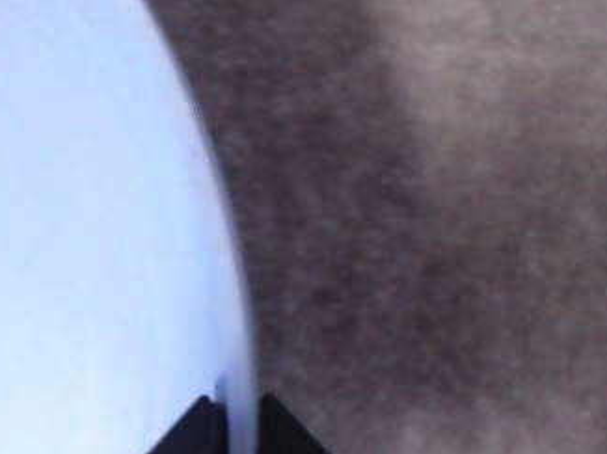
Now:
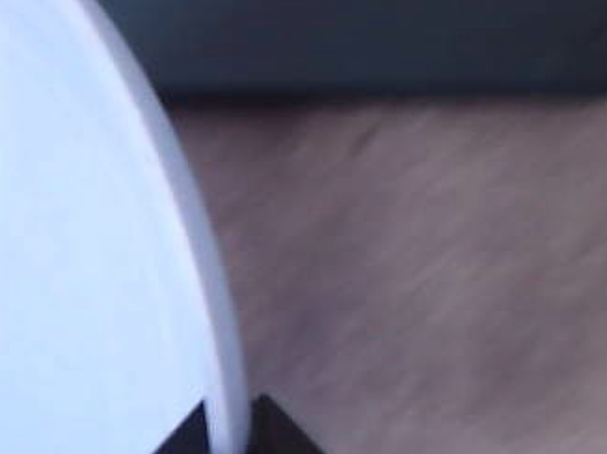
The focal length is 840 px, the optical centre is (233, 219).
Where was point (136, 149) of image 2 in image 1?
moved
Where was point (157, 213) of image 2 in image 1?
moved
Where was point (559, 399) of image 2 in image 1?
[546, 348]
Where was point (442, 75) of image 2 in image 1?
out of view
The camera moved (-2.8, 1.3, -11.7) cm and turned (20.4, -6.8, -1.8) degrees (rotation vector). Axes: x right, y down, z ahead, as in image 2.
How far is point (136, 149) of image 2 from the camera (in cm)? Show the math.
Match in image 1: it moved, so can't triangulate
Depth by eye ≈ 9.6 cm
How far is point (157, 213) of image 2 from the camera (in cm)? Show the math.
Match in image 1: it moved, so can't triangulate
Depth by eye ≈ 9.5 cm
